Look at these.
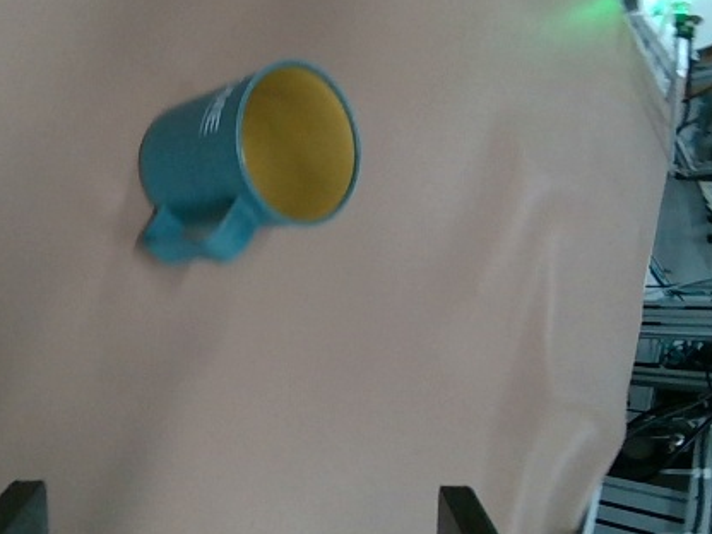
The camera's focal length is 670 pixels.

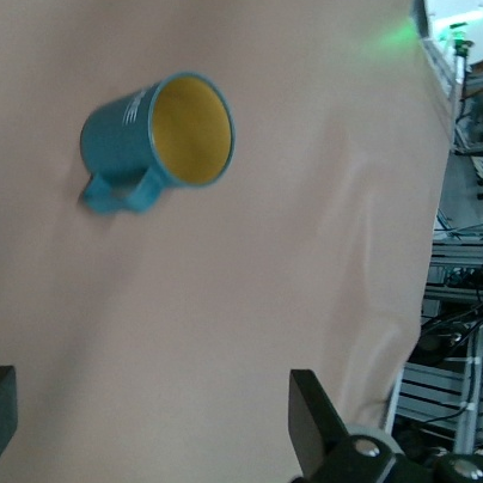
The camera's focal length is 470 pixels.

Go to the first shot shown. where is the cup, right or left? left
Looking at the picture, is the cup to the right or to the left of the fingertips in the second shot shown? left
